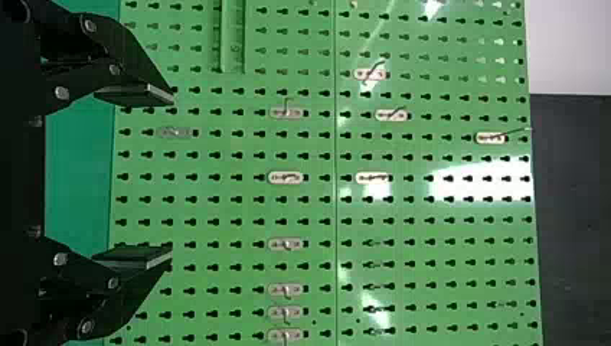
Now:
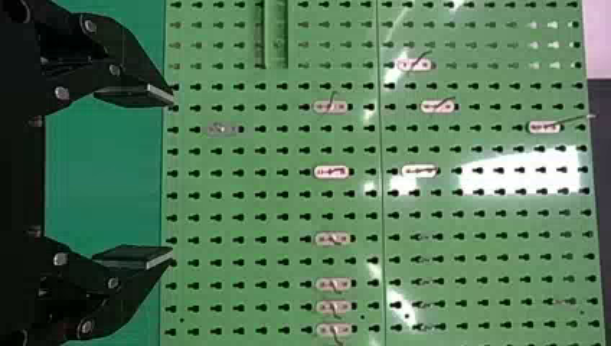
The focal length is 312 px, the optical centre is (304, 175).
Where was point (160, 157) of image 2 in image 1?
[110, 160]
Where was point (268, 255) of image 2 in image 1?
[220, 261]
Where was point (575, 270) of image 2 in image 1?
[517, 274]
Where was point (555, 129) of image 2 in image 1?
[500, 139]
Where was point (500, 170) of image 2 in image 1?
[450, 178]
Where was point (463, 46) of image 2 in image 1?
[416, 58]
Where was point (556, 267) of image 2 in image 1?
[500, 272]
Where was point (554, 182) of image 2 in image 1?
[498, 190]
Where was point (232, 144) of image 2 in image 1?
[186, 148]
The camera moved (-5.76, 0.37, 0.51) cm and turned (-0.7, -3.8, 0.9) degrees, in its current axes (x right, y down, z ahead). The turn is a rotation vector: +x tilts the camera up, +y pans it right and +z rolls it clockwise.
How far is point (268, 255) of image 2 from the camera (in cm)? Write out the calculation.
Same point in image 1: (220, 261)
Lens distortion: small
With the camera's turn undone = (220, 261) rotated by (0.7, 3.8, -0.9) degrees = (243, 257)
Shift in x = 243 - 268 = -25 px
Pixels from centre = 243 - 304 = -61 px
Depth = (focal length * move right - pixels from centre * move ahead) / shift = (312 * (-5.76) - (-61) * 0.51) / (-25) = (-1797.12 - (-31.11)) / (-25) = -1766.01 / (-25) = 70.6 cm
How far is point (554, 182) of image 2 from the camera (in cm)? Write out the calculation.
Same point in image 1: (498, 190)
Lens distortion: small
With the camera's turn undone = (498, 190) rotated by (0.7, 3.8, -0.9) degrees = (528, 183)
Shift in x = 528 - 554 = -26 px
Pixels from centre = 528 - 304 = 224 px
Depth = (focal length * move right - pixels from centre * move ahead) / shift = (312 * (-5.76) - 224 * 0.51) / (-26) = (-1797.12 - 114.24) / (-26) = -1911.36 / (-26) = 73.5 cm
